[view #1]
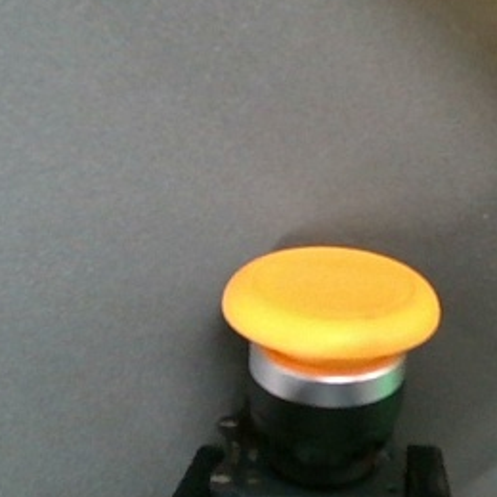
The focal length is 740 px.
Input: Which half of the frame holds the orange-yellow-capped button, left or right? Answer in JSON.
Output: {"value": "right"}
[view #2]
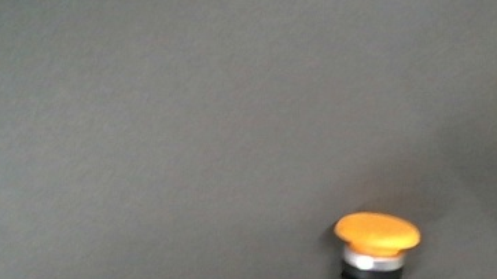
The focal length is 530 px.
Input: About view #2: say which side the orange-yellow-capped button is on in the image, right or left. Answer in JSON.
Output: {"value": "right"}
